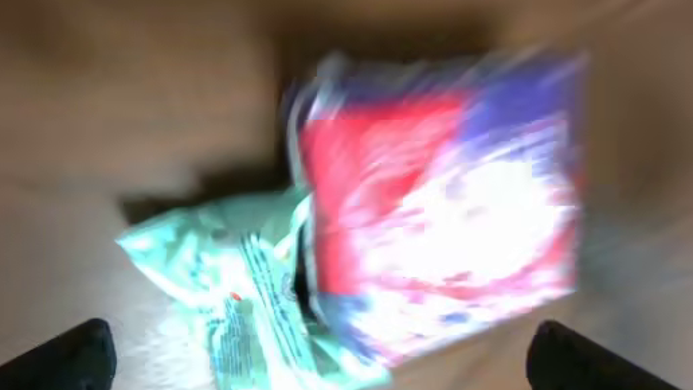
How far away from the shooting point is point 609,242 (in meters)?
0.325

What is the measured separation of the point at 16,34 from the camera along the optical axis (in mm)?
147

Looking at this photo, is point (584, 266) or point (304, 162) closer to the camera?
point (304, 162)

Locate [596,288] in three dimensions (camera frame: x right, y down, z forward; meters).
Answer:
(0.184, 0.069, 0.332)

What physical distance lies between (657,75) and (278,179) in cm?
26.8

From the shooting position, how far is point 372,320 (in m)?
0.180

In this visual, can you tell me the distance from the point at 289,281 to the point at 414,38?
13.2 centimetres

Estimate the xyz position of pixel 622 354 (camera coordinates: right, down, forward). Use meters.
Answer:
(0.224, 0.130, 0.368)

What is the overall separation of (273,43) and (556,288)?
0.181m

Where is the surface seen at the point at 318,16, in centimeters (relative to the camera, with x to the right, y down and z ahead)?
(-1.3, -7.9, 19.3)

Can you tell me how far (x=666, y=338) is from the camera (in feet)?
1.284

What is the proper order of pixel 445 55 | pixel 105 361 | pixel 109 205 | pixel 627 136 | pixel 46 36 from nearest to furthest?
1. pixel 105 361
2. pixel 46 36
3. pixel 109 205
4. pixel 445 55
5. pixel 627 136

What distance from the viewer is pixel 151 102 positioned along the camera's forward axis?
17.1 cm

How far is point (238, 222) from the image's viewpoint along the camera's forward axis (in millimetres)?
174

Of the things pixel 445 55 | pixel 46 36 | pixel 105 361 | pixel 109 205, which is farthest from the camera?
pixel 445 55

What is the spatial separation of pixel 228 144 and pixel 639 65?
268 millimetres

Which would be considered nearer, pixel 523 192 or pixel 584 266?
pixel 523 192

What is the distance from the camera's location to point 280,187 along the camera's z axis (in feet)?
0.670

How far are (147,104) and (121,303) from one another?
0.287ft

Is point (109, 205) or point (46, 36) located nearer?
point (46, 36)

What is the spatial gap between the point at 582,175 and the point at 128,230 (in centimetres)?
27.3

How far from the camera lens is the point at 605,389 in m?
0.074

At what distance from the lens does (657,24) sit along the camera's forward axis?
0.945 ft
